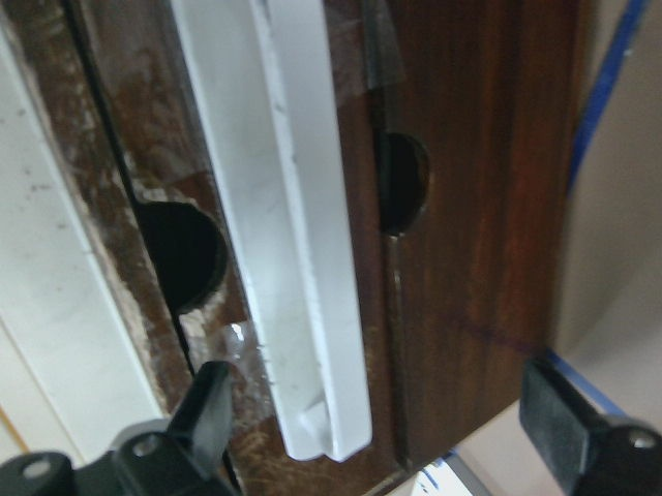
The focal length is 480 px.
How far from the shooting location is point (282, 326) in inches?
6.17

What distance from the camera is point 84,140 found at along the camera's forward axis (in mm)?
114

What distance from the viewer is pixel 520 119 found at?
0.606 ft

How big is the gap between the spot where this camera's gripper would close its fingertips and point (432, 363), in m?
0.063

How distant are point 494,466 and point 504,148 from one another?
0.286 m

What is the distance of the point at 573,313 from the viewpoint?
0.255 m

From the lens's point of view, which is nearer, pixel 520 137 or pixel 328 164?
pixel 328 164

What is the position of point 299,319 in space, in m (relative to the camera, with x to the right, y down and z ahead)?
(-0.013, 0.024, 0.158)

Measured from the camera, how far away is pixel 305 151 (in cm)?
10.6

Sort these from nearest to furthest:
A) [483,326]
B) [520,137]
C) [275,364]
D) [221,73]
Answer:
1. [221,73]
2. [275,364]
3. [520,137]
4. [483,326]

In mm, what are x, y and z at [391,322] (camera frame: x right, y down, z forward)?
(21, 31, 193)

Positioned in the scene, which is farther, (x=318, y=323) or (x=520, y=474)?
(x=520, y=474)

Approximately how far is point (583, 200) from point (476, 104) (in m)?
0.090

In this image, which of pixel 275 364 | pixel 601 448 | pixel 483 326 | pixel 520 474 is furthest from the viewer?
pixel 520 474

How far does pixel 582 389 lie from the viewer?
0.883ft

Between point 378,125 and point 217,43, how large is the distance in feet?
0.185

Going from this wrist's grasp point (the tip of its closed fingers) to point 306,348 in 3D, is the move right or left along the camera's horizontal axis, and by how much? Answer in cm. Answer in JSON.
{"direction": "left", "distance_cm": 2.3}

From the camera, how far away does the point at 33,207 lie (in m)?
0.118

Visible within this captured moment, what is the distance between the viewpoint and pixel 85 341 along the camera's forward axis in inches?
5.39

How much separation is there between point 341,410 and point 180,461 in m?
0.062

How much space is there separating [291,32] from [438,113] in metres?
0.079

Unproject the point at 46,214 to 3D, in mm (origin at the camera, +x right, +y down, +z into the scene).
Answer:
(-73, -8, 120)

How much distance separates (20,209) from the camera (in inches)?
4.60

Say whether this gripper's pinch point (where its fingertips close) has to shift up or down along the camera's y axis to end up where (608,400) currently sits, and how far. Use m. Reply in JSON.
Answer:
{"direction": "down", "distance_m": 0.044}

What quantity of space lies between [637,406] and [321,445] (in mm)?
177

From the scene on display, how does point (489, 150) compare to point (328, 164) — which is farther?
point (489, 150)

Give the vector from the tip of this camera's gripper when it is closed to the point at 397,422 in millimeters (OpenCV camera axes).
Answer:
(15, 42, 61)
